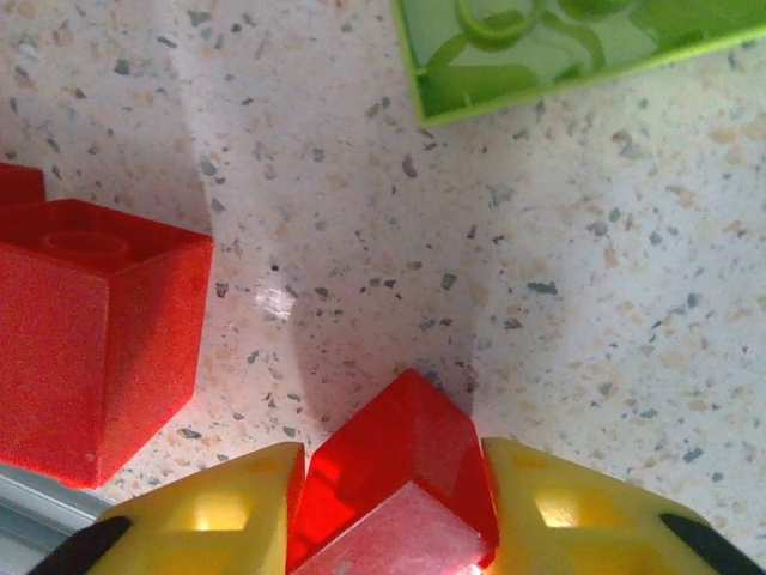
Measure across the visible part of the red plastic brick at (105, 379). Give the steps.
True span ≈ 5.1 cm
Edge pixels: (105, 209), (105, 479)
Span in pixels = 479 - 209 = 270 px
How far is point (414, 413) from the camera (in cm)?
8.4
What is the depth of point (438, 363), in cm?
9.7
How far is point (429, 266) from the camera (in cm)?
9.1
